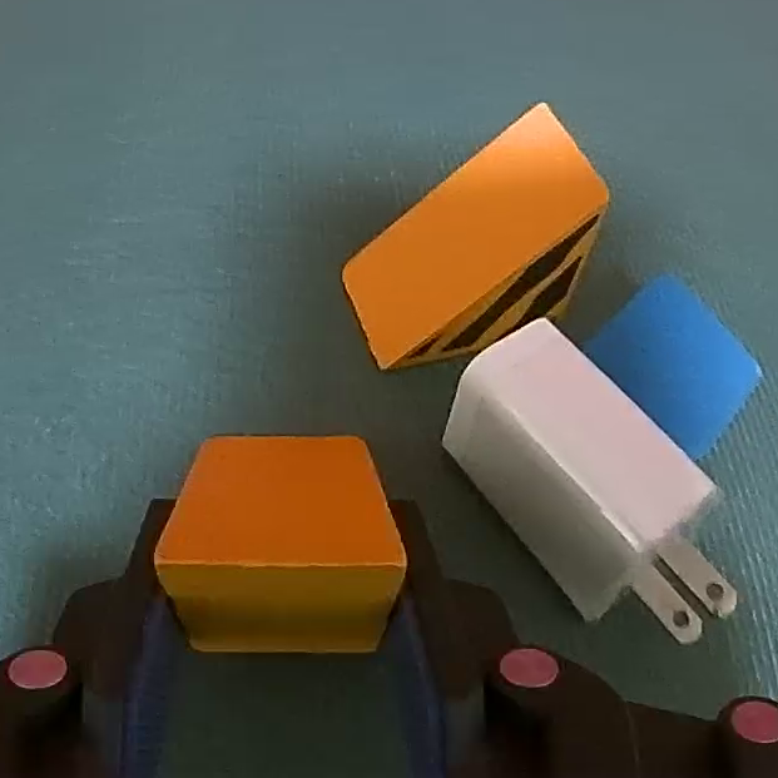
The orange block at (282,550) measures three centimetres across.
